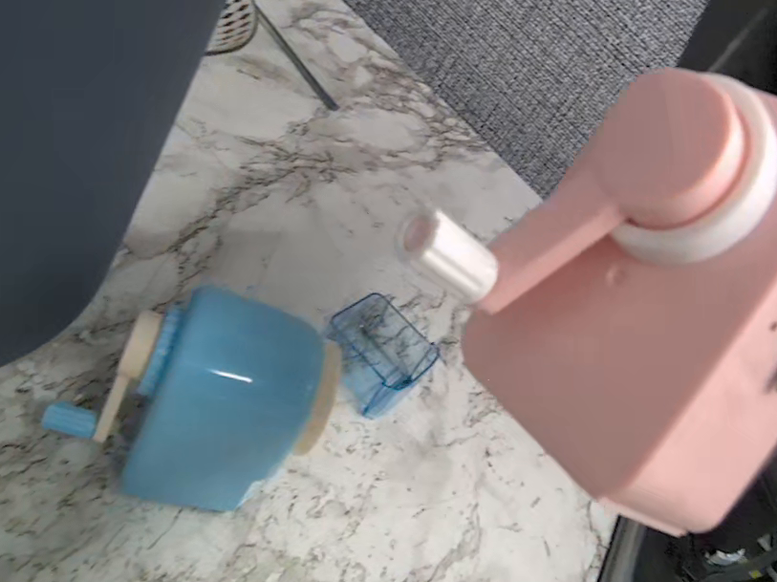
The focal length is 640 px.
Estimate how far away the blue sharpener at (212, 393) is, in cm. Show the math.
Real size: about 9.2 cm
Edge pixels: (121, 485), (291, 314)
Apparent size = sqrt((291 - 121)^2 + (485 - 314)^2) = 241 px
Depth = focal length * real size / apparent size = 640 * 9.2 / 241 = 24.4 cm
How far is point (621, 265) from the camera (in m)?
0.12
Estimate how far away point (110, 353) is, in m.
0.30
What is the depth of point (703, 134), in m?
0.11
